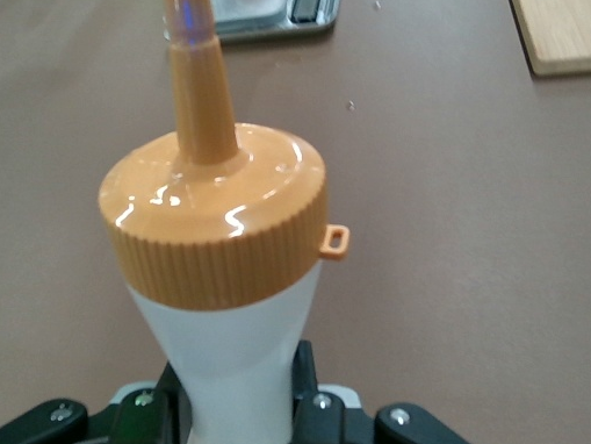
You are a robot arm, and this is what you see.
how far away is the orange cap located at (214, 219) from the camera in this shot
No need to be exact. Tell me briefly. Looks like 8 centimetres.
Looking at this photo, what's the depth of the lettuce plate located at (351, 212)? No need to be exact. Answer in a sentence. This photo doesn't show any lettuce plate.
What is the distance between the camera and the surface at (58, 56)? No need to be exact. Tell me briefly. Roughly 58 centimetres from the viewpoint.
what is distance of the surface at (410, 149) to the camera
No need to be exact. Answer in a sentence. I'd estimate 37 centimetres.
